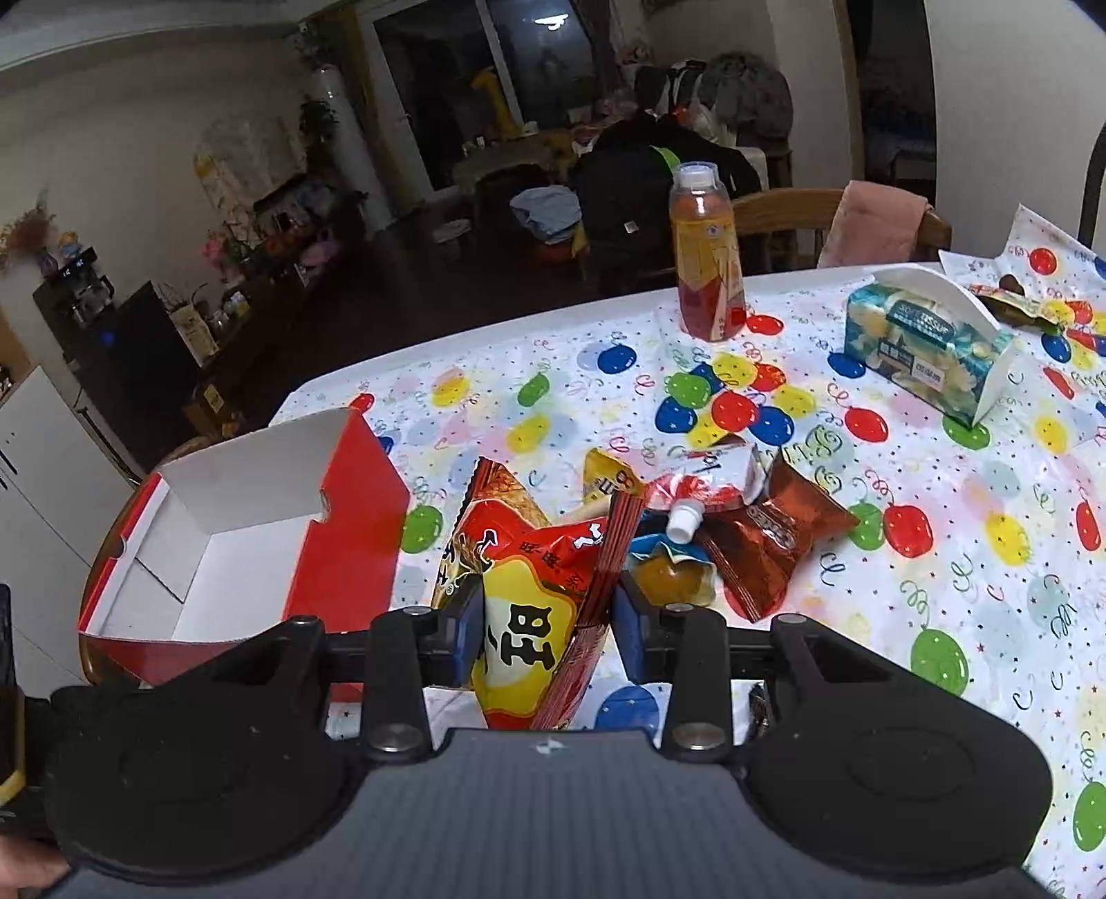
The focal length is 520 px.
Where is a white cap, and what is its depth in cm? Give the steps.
Position in the image: (685, 519)
Opposite edges: (672, 541), (693, 502)
Size in the image = √((693 − 672)² + (541 − 502)²) = 44 px
True size ≈ 2.7 cm
Distance = focal length × true size ÷ size in the image = 520 × 2.7 ÷ 44 = 31.9 cm
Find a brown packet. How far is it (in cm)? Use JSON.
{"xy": [775, 533], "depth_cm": 29.7}
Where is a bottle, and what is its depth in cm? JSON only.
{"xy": [706, 263], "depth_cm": 45.7}
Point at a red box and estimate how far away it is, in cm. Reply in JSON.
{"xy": [229, 547], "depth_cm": 48.4}
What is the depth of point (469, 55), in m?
3.541
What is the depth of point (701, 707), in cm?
6.3
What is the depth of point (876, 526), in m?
0.312
